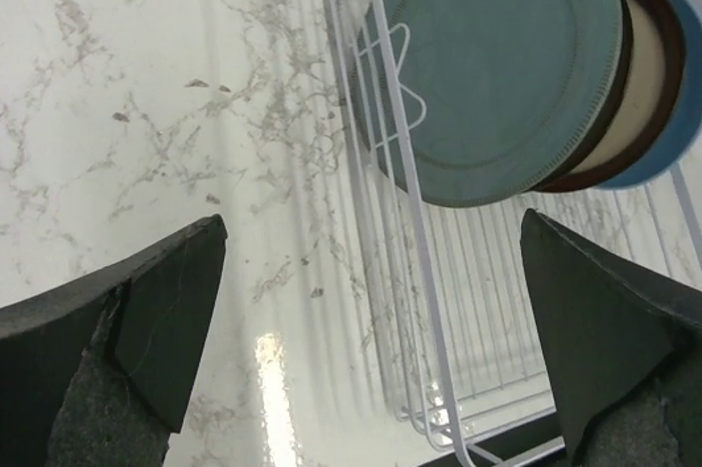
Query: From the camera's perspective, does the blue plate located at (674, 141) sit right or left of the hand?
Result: Right.
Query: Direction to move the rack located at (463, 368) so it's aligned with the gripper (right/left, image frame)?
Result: Left.
